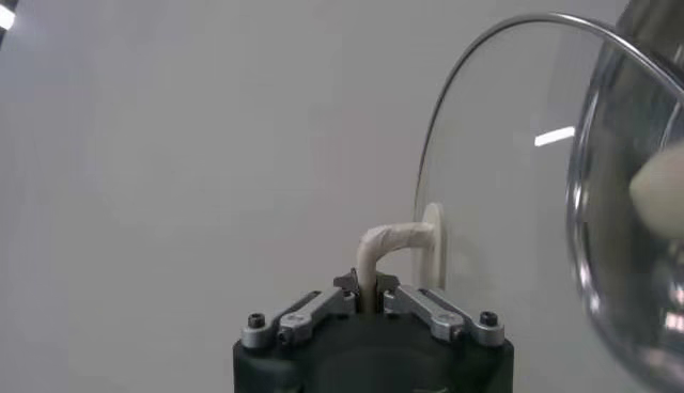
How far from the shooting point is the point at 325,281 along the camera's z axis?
53.5cm

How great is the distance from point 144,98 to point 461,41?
558 millimetres

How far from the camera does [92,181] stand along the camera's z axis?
0.597 meters

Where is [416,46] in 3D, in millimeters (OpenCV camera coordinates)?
(127, -265, 614)

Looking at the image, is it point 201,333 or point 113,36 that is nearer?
point 201,333

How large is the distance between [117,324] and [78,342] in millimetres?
70

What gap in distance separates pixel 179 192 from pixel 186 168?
0.136 feet

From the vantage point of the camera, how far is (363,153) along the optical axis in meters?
0.576

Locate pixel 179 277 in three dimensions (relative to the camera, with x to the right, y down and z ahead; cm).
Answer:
(-25.4, 12.2, 53.9)

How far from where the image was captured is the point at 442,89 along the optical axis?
0.580 meters

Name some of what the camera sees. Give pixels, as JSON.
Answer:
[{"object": "cover", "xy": [513, 160]}]

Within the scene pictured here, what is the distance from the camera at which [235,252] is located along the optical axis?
1.775 feet

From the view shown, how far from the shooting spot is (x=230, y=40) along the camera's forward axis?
61.0 centimetres

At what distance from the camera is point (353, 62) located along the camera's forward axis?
24.09 inches

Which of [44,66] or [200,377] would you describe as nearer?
[200,377]

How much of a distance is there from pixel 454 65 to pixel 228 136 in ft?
1.298

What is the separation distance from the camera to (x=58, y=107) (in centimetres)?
63.2
